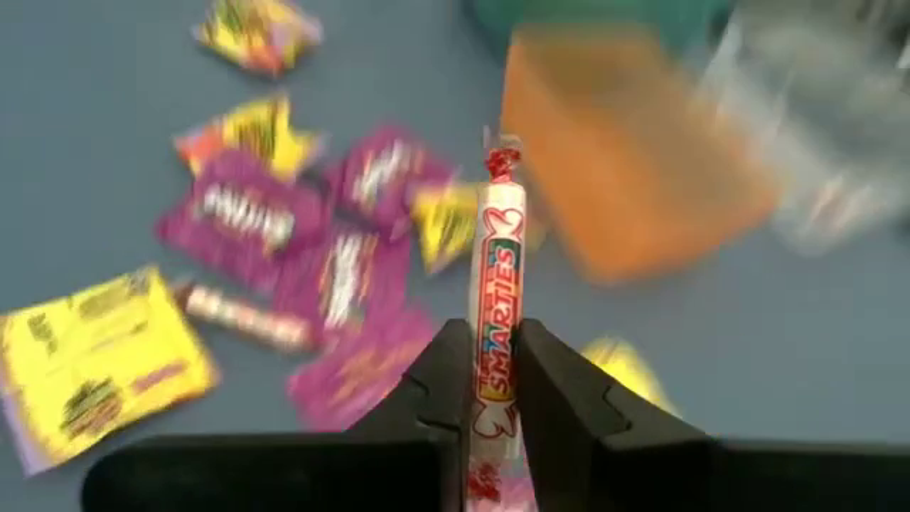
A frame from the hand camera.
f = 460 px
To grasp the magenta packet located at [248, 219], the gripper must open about 7.9 centimetres.
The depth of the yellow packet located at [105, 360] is 21.7 centimetres.
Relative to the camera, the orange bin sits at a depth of 38.5 centimetres.
